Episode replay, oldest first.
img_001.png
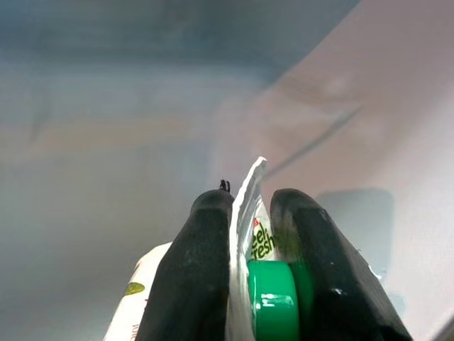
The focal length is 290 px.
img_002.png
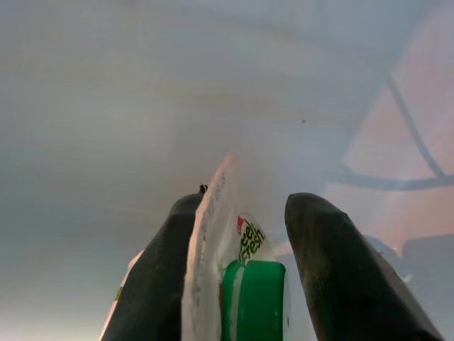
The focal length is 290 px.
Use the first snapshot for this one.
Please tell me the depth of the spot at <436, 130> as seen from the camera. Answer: Estimated at 12.8 centimetres.
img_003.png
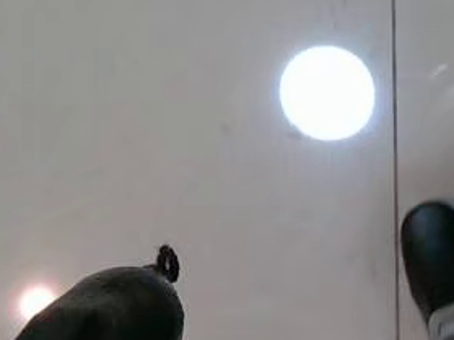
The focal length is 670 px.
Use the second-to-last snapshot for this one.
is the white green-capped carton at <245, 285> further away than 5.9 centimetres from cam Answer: yep
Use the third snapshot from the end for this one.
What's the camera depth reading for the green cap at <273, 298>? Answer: Somewhere near 6.3 centimetres.
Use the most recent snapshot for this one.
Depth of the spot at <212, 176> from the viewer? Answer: 65.3 centimetres.
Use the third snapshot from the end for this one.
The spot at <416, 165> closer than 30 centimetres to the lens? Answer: yep
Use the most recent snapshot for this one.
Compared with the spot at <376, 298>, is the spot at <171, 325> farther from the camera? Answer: nope
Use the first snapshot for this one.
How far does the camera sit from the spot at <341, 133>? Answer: The camera is 16.9 centimetres from the spot at <341, 133>.
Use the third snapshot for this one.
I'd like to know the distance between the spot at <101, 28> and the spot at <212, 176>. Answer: Just about 17.4 centimetres.
